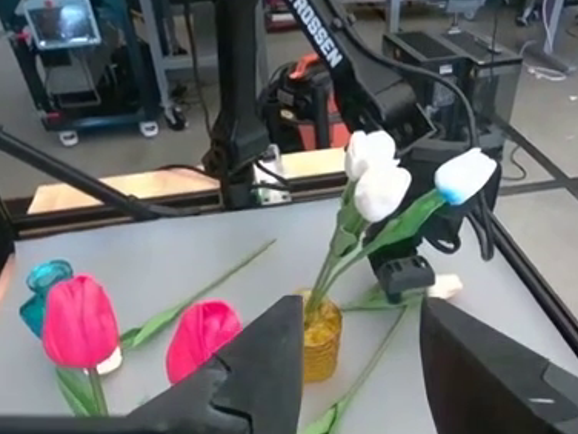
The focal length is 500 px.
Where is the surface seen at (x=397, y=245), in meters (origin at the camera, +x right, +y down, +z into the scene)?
(0.127, 0.033, 0.573)

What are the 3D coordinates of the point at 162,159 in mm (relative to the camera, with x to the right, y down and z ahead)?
(-648, -295, 2610)

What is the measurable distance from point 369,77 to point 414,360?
323 mm

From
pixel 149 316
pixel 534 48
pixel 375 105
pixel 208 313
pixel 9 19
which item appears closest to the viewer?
pixel 208 313

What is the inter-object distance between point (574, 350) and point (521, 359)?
0.59 m

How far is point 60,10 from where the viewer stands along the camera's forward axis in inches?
95.07

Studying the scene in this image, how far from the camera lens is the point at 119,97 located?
290.5 centimetres

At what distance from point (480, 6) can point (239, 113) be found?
3.30 m

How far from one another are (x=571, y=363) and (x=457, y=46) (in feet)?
6.87

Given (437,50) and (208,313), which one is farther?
(437,50)

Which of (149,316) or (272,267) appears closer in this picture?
(149,316)

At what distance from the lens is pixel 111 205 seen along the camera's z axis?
77.1 cm

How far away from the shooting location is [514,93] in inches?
92.50

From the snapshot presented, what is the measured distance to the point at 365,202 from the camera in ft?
1.15

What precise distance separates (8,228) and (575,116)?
299.5 centimetres

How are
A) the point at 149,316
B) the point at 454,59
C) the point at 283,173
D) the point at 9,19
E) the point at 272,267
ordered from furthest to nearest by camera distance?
the point at 9,19 > the point at 454,59 > the point at 283,173 > the point at 272,267 > the point at 149,316

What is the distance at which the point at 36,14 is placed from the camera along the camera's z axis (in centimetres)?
241.0

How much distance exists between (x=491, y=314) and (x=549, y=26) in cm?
341.3

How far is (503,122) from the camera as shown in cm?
244.5

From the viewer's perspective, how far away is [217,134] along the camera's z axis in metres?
0.74

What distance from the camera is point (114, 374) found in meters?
0.58

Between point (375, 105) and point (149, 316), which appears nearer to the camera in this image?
point (375, 105)

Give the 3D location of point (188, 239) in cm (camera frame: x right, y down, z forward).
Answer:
(-15.0, 3.4, 75.9)
